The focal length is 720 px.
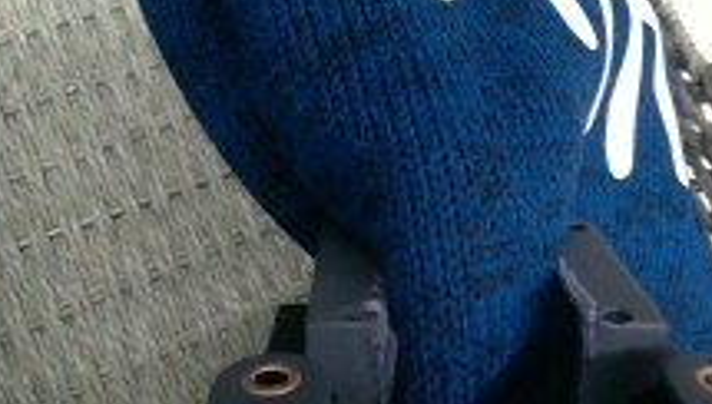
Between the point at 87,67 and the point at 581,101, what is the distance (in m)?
0.221

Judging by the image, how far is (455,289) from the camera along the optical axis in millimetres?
83

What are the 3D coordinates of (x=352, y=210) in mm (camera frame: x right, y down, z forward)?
(0, 1, 92)

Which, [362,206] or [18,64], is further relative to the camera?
[18,64]

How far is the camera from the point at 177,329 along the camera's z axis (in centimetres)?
25.6

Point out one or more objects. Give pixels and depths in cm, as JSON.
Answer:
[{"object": "blue garment", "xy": [468, 157], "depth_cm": 8.7}]

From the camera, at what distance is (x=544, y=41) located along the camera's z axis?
104 mm

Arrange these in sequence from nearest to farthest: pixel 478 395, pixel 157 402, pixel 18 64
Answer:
pixel 478 395 → pixel 157 402 → pixel 18 64

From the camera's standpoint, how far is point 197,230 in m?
0.266

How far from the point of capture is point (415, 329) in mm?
83

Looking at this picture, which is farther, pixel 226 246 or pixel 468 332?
pixel 226 246

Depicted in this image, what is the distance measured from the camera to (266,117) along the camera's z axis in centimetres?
10.1

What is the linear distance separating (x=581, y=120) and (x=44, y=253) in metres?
0.214

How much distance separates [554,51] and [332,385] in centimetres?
5.9

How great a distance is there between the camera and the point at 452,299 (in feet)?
0.272

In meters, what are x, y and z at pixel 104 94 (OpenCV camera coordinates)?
(-0.094, -0.040, 0.275)

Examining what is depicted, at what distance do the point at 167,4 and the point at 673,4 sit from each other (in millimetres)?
183

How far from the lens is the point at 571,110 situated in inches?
3.81
